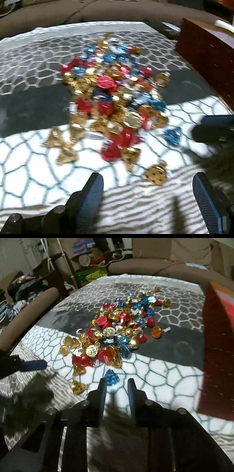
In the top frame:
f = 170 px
Tell me whether pixel (219, 204) is closer to the camera than pixel (233, 192). Reply YES or NO. YES.
The gold candy at (156, 174) — depth, in mm? Leave out the unit. 157
depth of pixel (95, 122) relative to pixel (16, 195), how much more
Use mm. Leave out the unit. 56
For this image, determine the depth of pixel (215, 178). Use mm. Leave out the unit. 154
Q: distance between pixel (154, 30) and the gold candy at (156, 174), in mm? Leave out the unit. 485
